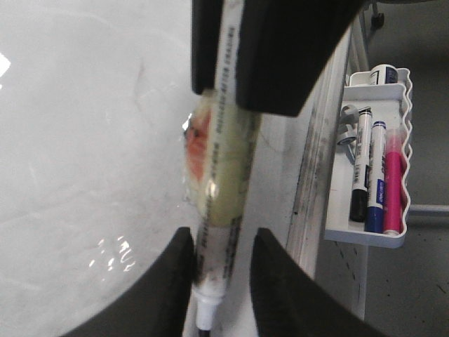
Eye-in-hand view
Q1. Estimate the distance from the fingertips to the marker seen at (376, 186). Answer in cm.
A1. 30.0 cm.

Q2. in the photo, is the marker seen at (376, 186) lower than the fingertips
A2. No.

